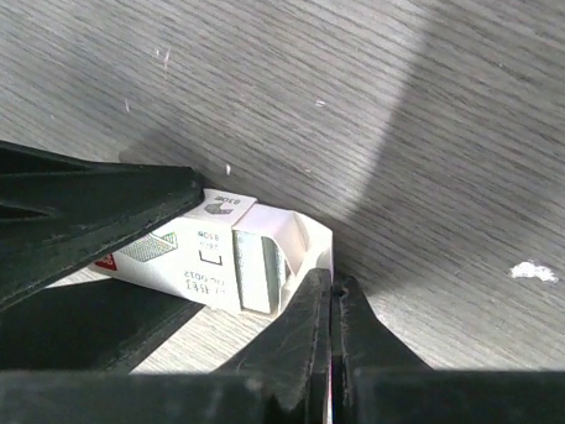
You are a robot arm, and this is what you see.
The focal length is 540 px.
What's the range from the camera to the strips @ (259, 271), in centimeters? No need to be exact. Digits only.
14
Depth estimate for pixel (88, 218), please. Give it in centimeters. No need to be exact. Digits only.
13
How far away does pixel (110, 151) sit from the point where this was shot, in centimeters? No need to be exact. Digits only.
17
What depth would a depth sensor at the camera report for pixel (370, 326), in centimeters? No need to be exact. Digits only.
10
How far does pixel (205, 116) lie from the point of view of this shot, in centimeters? No need to be exact. Digits only.
14
